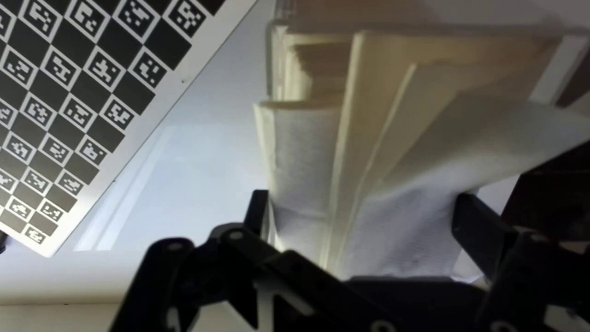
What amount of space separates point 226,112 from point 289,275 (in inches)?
9.86

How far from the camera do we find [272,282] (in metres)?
0.09

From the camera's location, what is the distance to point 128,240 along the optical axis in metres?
0.44

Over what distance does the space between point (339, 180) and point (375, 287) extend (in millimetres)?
55

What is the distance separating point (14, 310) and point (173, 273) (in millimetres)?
638

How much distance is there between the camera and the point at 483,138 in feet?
0.43

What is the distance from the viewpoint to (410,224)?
157mm

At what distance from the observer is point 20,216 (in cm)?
27.2

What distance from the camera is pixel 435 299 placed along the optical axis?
8.9cm

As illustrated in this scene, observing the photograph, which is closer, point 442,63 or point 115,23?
point 442,63

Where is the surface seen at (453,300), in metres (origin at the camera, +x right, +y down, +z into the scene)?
(0.041, 0.035, 0.089)

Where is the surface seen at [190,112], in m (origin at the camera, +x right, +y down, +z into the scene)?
(-0.101, -0.052, 0.317)

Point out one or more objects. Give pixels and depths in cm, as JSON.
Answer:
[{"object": "patterned board", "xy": [83, 101], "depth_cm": 20.7}, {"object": "napkins", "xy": [410, 226], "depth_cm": 15.8}]

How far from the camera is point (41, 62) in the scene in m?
0.20

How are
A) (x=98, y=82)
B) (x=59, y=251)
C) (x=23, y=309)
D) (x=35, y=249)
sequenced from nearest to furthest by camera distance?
(x=98, y=82), (x=35, y=249), (x=59, y=251), (x=23, y=309)

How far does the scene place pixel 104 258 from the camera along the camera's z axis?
0.47 meters

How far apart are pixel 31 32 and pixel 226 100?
14.7 centimetres
